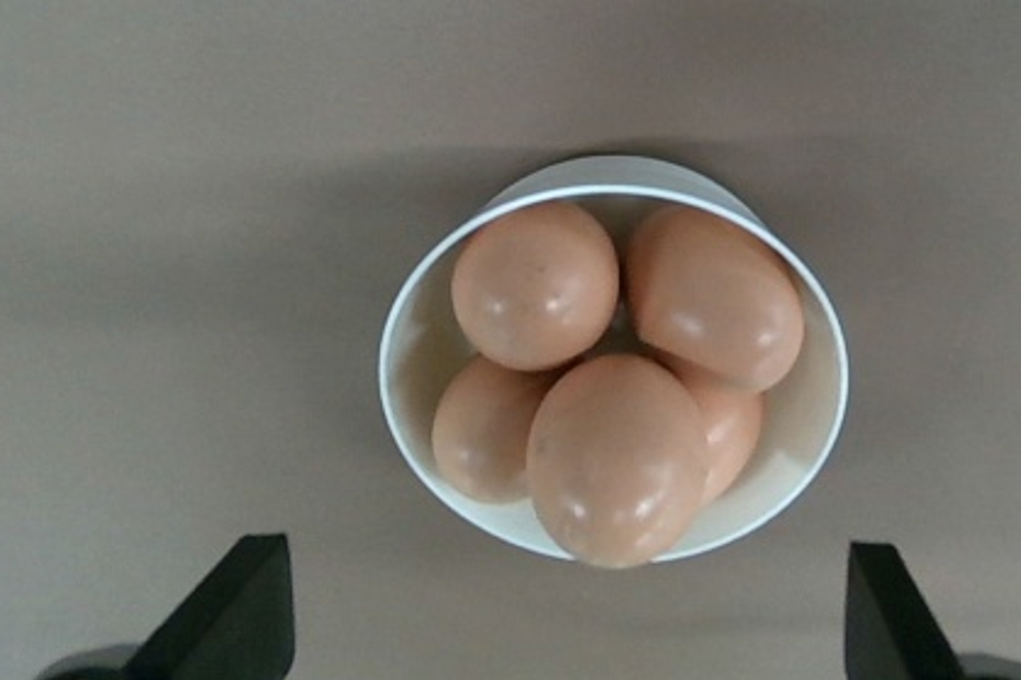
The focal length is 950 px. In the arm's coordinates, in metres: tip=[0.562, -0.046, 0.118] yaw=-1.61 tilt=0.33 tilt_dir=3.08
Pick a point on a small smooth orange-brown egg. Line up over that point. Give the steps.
Small smooth orange-brown egg: at (532, 286)
Going straight down, the gripper lands at: (592, 354)
Offset right in the picture ~ -0.015 m
Offset up in the picture ~ 0.015 m
Picture right, in the arm's axes = (cos(yaw), sin(yaw)) = (cos(-1.61), sin(-1.61)) = (-0.039, -0.999)
Picture up, in the arm's axes = (-sin(yaw), cos(yaw)) = (0.999, -0.039)
Move = offset right * picture right + offset up * picture up = -0.015 * (-0.039, -0.999) + 0.015 * (0.999, -0.039) = (0.016, 0.014) m
Goal = tip + move = (0.562, -0.046) + (0.016, 0.014) = (0.578, -0.032) m
Length of the move = sqrt(0.016**2 + 0.014**2) = 0.021 m
Lined up before moving (within 0.02 m)? 0.021 >= 0.02, so no
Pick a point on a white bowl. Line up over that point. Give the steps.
White bowl: at (425, 349)
Going straight down, the gripper lands at: (592, 354)
Offset right in the picture ~ -0.047 m
Offset up in the picture ~ -0.017 m
Picture right, in the arm's axes = (cos(yaw), sin(yaw)) = (cos(-1.61), sin(-1.61)) = (-0.039, -0.999)
Picture up, in the arm's axes = (-sin(yaw), cos(yaw)) = (0.999, -0.039)
Move = offset right * picture right + offset up * picture up = -0.047 * (-0.039, -0.999) + (-0.017) * (0.999, -0.039) = (-0.015, 0.048) m
Goal = tip + move = (0.562, -0.046) + (-0.015, 0.048) = (0.547, 0.002) m
Length of the move = sqrt((-0.015)**2 + 0.048**2) = 0.050 m
Lined up before moving (within 0.02 m)? 0.050 >= 0.02, so no
